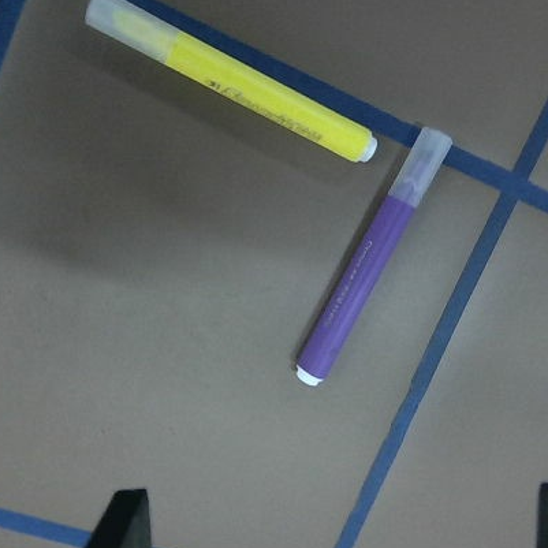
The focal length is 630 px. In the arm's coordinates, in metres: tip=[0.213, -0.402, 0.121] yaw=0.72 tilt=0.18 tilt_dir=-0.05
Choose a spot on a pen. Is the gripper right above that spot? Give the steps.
Pen: at (339, 314)
Spot straight below the gripper: (282, 337)
Error right in the picture ≈ 0.026 m
Error up in the picture ≈ 0.011 m
Picture right, in the arm's axes = (cos(yaw), sin(yaw)) = (cos(0.72), sin(0.72)) = (0.752, 0.659)
Picture up, in the arm's axes = (-sin(yaw), cos(yaw)) = (-0.659, 0.752)
Move = error right × picture right + error up × picture up = 0.026 × (0.752, 0.659) + 0.011 × (-0.659, 0.752) = (0.012, 0.025) m
Target = tip + move = (0.213, -0.402) + (0.012, 0.025) = (0.225, -0.377) m
Distance to move = √(0.012² + 0.025²) = 0.028 m
Lined up (within 0.02 m)? 0.028 ≥ 0.02, so no
